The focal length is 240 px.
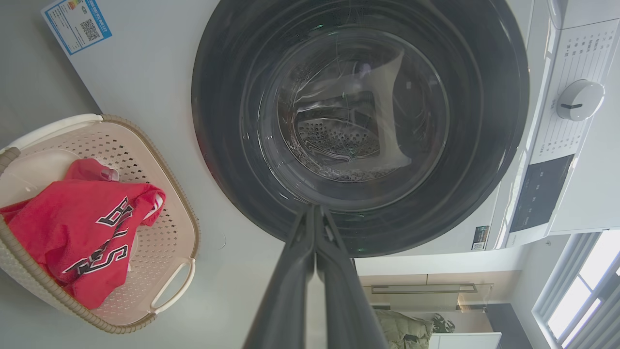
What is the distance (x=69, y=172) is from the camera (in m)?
0.33

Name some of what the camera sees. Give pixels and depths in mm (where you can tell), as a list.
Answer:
- dark control panel (540,194): 361 mm
- white dial (579,100)

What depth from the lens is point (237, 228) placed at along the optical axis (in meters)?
0.47

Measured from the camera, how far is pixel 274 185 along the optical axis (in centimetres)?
41.2

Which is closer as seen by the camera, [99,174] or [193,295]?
[99,174]

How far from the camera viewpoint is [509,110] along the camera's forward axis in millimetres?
256

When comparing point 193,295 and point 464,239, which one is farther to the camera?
point 193,295

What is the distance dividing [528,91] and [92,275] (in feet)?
1.95

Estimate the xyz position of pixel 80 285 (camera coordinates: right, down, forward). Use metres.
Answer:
(-0.304, 0.129, 0.296)

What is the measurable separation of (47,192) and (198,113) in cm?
23.6

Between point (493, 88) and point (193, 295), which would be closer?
point (493, 88)

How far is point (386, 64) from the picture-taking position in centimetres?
32.1

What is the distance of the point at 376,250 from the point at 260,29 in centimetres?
37.7

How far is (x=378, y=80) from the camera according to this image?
34.0 cm

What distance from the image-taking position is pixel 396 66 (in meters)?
0.32

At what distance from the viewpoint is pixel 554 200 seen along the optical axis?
370 millimetres

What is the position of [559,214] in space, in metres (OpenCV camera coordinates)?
(0.428, 0.045, 0.387)

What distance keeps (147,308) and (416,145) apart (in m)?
0.49
